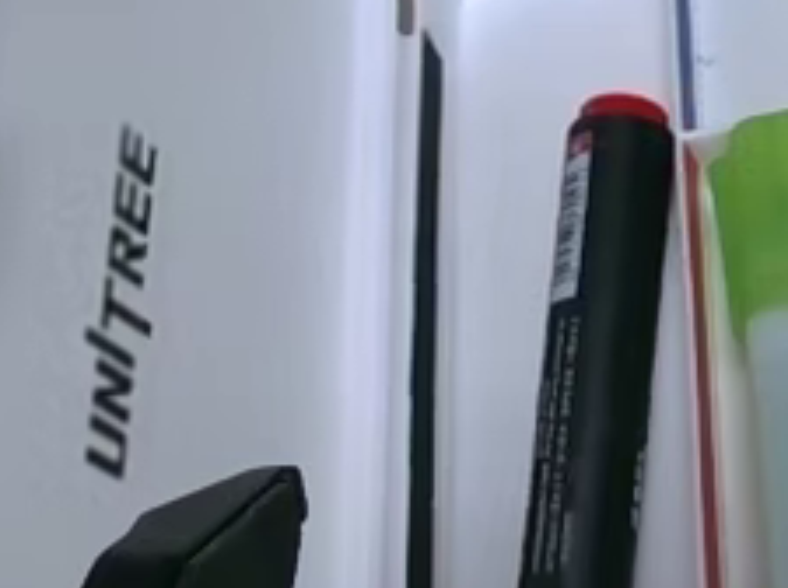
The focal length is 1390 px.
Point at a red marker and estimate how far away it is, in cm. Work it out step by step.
Location: (604, 309)
Opposite edges: (534, 479), (638, 489)
Size in pixels = √((638 − 534)² + (489 − 479)²) = 104 px
Physical size ≈ 1.6 cm
Distance from the camera = focal length × physical size / size in pixels = 1390 × 1.6 / 104 = 21.4 cm
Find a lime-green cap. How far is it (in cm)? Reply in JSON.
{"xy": [775, 187], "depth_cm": 21.4}
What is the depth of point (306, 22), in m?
0.241
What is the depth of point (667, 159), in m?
0.232
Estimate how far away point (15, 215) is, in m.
0.185
